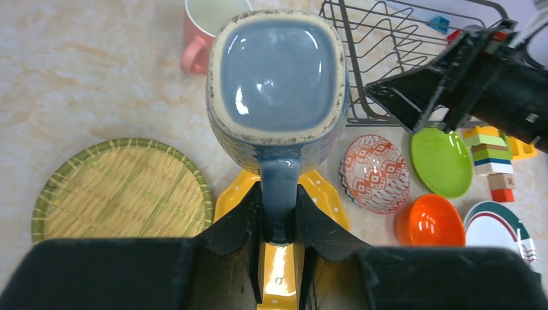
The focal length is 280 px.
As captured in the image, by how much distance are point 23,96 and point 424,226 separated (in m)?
0.577

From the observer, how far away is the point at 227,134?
8.6 centimetres

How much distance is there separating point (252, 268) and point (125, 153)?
0.292 metres

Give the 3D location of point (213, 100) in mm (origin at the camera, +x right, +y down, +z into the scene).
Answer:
(-20, -17, 85)

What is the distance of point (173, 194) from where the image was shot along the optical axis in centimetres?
34.0

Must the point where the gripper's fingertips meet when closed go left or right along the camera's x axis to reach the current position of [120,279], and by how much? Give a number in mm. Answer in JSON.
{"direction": "left", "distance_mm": 18}

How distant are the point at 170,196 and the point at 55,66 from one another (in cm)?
21.7

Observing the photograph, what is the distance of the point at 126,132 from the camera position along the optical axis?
351mm

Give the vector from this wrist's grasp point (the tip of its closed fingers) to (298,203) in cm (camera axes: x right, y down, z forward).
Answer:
(0.8, 0.0, -3.7)

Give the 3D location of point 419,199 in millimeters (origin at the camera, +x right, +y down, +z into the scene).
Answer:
(213, 67, 420)

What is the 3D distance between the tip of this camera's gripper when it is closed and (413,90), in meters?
0.197

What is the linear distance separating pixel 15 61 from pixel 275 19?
40.2 cm

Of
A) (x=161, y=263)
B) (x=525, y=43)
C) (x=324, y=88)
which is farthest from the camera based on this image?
(x=525, y=43)

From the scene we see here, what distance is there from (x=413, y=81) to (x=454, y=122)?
5.4 centimetres

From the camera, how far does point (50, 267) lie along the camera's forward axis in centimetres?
3.1

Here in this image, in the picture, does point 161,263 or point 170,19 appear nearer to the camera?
point 161,263

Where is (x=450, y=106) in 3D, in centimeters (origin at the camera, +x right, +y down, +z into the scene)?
(16.4, -4.7, 26.4)

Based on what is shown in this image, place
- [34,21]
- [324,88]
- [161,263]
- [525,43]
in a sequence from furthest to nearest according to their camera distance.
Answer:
[34,21] → [525,43] → [324,88] → [161,263]

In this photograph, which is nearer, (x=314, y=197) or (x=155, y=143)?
(x=155, y=143)

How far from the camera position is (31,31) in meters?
0.345

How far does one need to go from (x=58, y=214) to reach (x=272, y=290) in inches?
10.10

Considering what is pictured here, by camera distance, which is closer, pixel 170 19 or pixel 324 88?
pixel 324 88

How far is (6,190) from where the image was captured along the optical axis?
294 millimetres

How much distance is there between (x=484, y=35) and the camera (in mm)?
211

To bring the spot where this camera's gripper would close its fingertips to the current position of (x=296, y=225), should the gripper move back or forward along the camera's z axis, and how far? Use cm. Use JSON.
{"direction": "back", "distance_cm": 4.9}

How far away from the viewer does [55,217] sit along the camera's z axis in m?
0.288

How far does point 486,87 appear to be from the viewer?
236 mm
